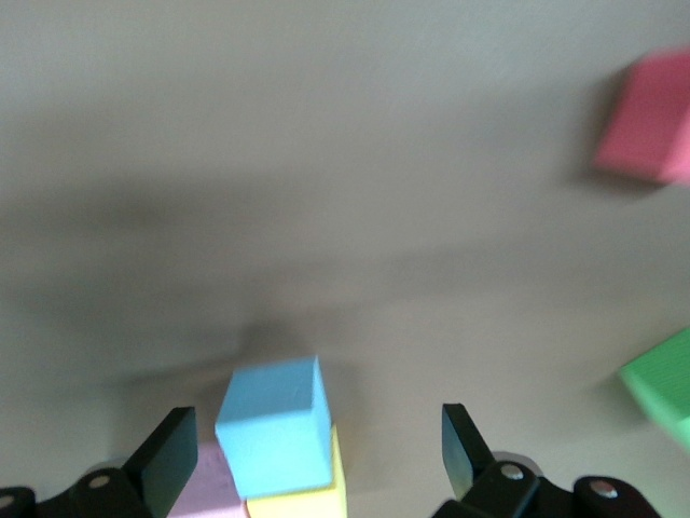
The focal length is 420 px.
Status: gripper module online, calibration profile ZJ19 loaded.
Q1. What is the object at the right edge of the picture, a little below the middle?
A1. It is a green block, partly cut off by the edge of the picture.

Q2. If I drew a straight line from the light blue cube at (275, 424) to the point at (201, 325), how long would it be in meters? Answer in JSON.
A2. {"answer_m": 0.09}

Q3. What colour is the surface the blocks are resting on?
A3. Plain grey

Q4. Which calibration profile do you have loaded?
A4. Profile ZJ19

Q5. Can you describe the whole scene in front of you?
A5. I see several coloured blocks on a plain grey surface, with soft shadows around them. A blue block sits with yellow and purple ones near the bottom, while a pink one and a green one are off to the right. The two dark fingers of my gripper reach in from the bottom of the view.

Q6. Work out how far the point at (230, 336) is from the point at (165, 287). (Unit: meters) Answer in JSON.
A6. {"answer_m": 0.05}

